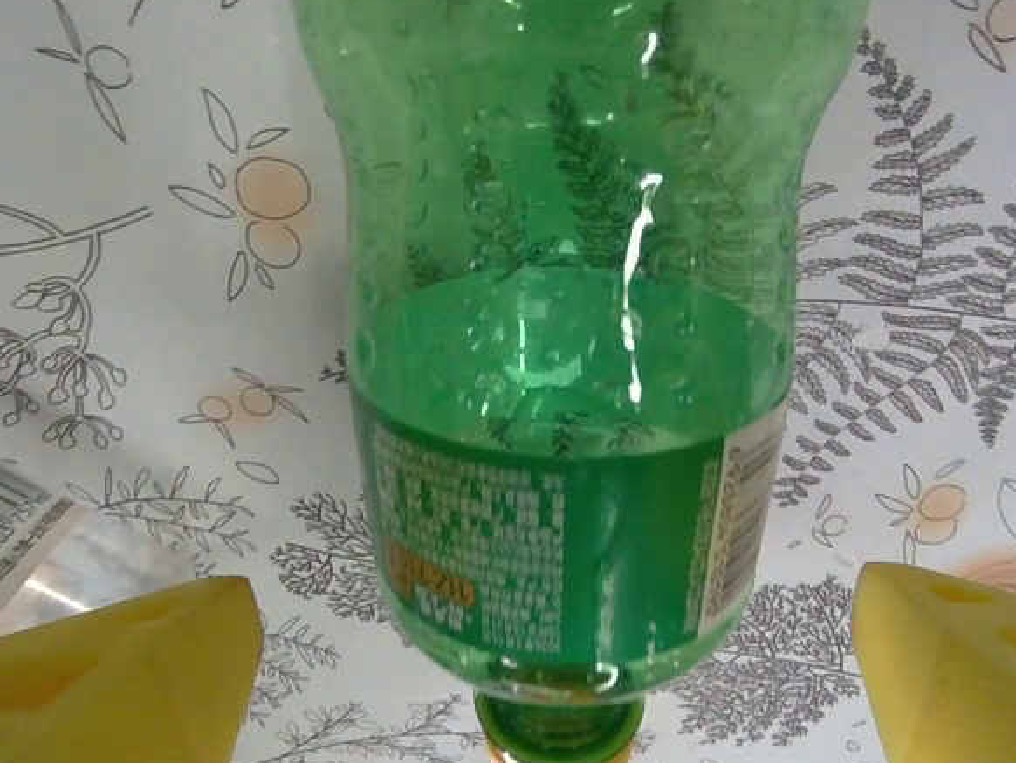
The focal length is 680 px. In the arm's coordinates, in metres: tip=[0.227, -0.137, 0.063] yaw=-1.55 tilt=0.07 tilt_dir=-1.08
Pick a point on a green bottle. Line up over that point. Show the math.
Green bottle: pixel (521, 388)
Where the gripper would land: (549, 604)
Gap right in the picture ≈ -0.003 m
Gap up in the picture ≈ 0.034 m
Picture right, in the arm's axes = (cos(yaw), sin(yaw)) = (cos(-1.55), sin(-1.55)) = (0.021, -1.000)
Picture up, in the arm's axes = (-sin(yaw), cos(yaw)) = (1.000, 0.021)
Move = gap right × picture right + gap up × picture up = -0.003 × (0.021, -1.000) + 0.034 × (1.000, 0.021) = (0.034, 0.004) m
New position = tip + move = (0.227, -0.137) + (0.034, 0.004) = (0.261, -0.133) m
Distance to move = √(0.034² + 0.004²) = 0.034 m
Lined up before moving (within 0.02 m)? 0.034 ≥ 0.02, so no
